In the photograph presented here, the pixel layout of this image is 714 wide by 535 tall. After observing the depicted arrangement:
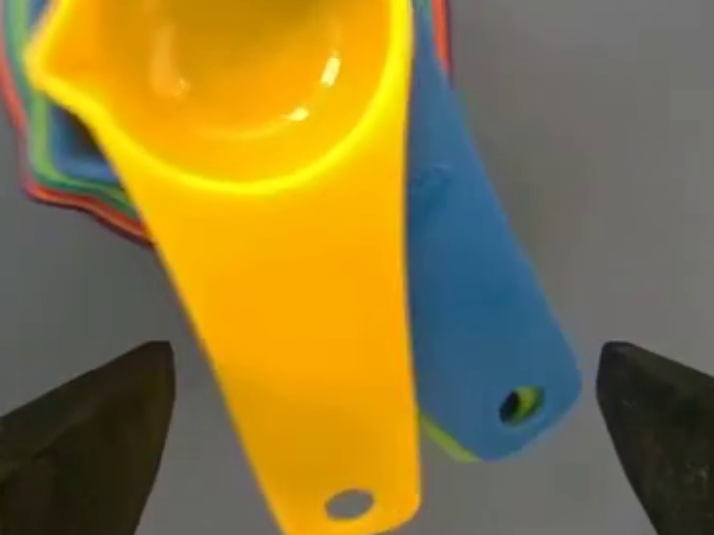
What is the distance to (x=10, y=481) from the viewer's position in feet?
0.199

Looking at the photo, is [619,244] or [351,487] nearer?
[351,487]

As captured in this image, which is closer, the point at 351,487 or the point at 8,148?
the point at 351,487

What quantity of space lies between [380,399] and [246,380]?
0.023m

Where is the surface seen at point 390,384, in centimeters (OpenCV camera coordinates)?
(0.5, 2.0, 10.7)

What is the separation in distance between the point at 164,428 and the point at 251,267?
1.20 inches

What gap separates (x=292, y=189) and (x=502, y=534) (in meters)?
0.151

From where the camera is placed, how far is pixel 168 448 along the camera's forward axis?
0.182 meters

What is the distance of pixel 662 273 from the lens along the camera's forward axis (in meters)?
0.184

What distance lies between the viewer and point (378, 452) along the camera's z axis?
11.3 centimetres

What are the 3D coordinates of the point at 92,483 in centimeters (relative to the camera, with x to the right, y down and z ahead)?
(-3.3, 2.7, 7.7)

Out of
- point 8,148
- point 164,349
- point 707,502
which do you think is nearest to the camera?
point 707,502

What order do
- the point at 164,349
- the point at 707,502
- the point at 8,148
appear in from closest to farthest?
the point at 707,502, the point at 164,349, the point at 8,148

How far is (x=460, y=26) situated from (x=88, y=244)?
0.115m

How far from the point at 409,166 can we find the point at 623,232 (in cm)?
10.1

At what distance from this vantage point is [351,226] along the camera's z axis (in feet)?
0.314

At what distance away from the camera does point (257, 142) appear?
0.098 metres

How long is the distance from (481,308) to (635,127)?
0.304 ft

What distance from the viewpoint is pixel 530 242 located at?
0.586 ft

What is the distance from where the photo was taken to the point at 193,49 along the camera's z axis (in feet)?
0.315

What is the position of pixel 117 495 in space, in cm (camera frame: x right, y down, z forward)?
(-3.2, 3.1, 8.4)

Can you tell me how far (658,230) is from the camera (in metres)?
0.181

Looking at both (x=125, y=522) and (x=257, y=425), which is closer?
(x=125, y=522)
